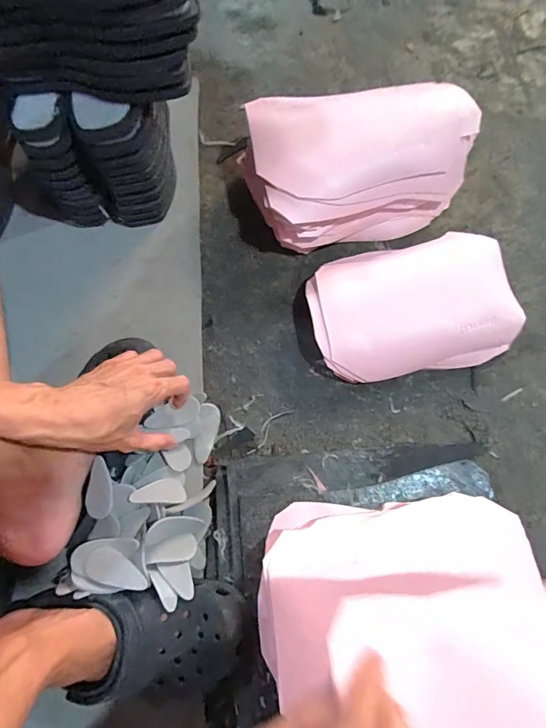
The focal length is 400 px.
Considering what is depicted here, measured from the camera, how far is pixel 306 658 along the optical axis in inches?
14.09

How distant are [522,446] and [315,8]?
31.97 inches

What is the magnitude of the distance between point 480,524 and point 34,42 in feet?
2.231

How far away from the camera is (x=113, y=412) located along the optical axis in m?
0.381

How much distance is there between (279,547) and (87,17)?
0.565 m

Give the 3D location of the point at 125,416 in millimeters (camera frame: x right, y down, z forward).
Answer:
(-146, 52, 389)

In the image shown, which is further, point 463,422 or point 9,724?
point 463,422

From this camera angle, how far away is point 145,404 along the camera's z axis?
1.317ft

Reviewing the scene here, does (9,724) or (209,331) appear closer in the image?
(9,724)

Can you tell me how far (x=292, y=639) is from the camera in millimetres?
366

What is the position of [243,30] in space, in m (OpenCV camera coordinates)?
(-0.053, -0.596, 0.706)

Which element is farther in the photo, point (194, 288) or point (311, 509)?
point (194, 288)

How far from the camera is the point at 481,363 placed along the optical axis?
1.735ft

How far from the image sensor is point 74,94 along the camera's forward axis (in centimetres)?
46.2

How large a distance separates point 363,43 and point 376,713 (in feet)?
2.885

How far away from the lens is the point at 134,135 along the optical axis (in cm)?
47.0

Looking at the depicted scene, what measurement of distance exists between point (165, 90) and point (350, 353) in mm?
378

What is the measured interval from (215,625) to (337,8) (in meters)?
0.971

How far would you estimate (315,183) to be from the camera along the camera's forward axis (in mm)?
527

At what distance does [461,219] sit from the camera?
23.39 inches

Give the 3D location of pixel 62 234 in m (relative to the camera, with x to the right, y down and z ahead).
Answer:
(-0.318, -0.195, 0.595)

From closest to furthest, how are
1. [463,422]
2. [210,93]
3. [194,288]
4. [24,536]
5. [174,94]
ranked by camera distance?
[24,536], [174,94], [463,422], [194,288], [210,93]

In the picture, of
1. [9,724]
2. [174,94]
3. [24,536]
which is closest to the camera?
[9,724]
